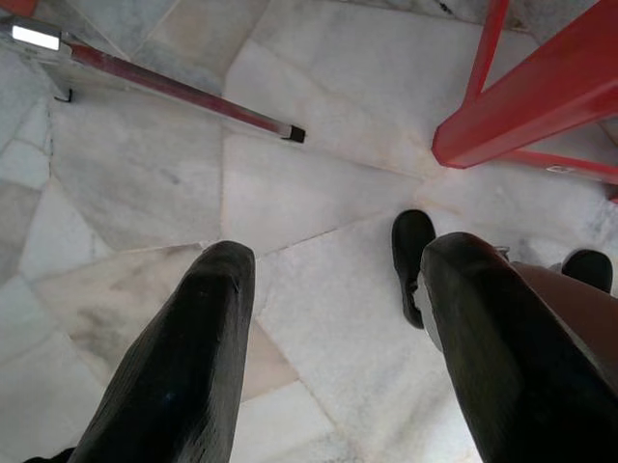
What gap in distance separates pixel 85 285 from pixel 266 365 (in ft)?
1.174

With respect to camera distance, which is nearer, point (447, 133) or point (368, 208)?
point (447, 133)

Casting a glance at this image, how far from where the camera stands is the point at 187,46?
65.6 cm

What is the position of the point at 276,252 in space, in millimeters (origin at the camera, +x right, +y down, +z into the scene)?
(-59, 35, 672)

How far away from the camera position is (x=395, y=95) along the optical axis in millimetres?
633

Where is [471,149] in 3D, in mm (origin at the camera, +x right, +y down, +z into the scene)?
(213, -110, 521)

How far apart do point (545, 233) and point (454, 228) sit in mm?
146

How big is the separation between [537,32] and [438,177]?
264 millimetres

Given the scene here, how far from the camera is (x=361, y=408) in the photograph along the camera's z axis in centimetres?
67.9

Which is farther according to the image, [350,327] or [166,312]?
[350,327]

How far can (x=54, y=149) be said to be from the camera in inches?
27.32

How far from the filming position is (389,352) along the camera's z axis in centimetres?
66.7

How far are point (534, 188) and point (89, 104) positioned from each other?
76.3 centimetres

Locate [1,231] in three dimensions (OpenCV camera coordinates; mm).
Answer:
(-569, 1, 717)

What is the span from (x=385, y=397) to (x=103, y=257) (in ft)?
1.823

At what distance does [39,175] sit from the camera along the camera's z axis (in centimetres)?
70.1

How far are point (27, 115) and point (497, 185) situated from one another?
81.9cm

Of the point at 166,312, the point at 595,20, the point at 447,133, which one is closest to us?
the point at 166,312

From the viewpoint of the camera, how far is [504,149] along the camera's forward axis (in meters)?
0.479

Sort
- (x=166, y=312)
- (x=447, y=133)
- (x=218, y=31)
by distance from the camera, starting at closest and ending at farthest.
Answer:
(x=166, y=312) → (x=447, y=133) → (x=218, y=31)

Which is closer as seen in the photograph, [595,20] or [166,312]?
[166,312]

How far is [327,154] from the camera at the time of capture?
25.60 inches

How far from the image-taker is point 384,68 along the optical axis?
631 mm
